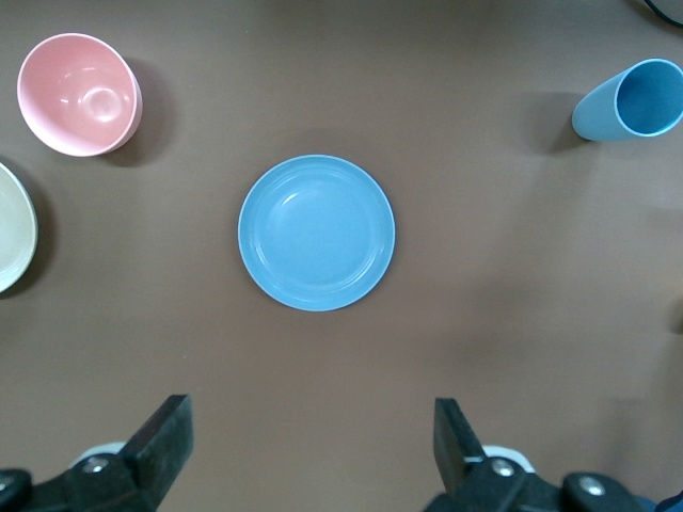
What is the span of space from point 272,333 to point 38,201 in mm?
353

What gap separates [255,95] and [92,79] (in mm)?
197

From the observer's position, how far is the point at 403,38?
20.32 inches

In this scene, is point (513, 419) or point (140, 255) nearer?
point (140, 255)

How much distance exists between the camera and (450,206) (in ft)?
1.786

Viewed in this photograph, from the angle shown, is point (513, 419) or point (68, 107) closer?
point (68, 107)

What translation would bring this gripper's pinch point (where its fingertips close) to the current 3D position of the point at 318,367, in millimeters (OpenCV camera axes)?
(-25, 92, 409)

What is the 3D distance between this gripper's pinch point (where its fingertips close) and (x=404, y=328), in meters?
0.415

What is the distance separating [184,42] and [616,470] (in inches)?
33.10

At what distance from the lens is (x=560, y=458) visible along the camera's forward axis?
1.953ft

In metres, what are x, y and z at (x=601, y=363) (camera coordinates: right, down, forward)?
(0.362, 0.148, 0.576)

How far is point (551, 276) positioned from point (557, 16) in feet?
1.091

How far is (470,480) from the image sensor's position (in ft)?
0.331

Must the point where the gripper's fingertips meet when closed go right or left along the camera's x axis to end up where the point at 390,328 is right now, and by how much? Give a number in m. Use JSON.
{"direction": "right", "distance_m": 0.073}

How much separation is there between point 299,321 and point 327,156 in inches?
8.77

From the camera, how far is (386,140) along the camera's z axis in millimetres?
533

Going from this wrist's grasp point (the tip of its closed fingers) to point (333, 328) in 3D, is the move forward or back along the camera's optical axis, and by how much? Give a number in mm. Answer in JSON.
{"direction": "forward", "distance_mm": 402}

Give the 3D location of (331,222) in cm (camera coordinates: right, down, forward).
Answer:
(-1.7, -4.6, 54.3)

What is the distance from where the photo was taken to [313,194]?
53.7 cm

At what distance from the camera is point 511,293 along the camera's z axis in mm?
561

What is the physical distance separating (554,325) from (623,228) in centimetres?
15.9

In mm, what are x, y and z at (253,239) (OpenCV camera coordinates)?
(-118, -24, 538)

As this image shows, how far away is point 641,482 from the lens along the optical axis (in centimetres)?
60.2

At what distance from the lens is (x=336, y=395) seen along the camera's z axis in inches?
22.77

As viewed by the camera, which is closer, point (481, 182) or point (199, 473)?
point (481, 182)
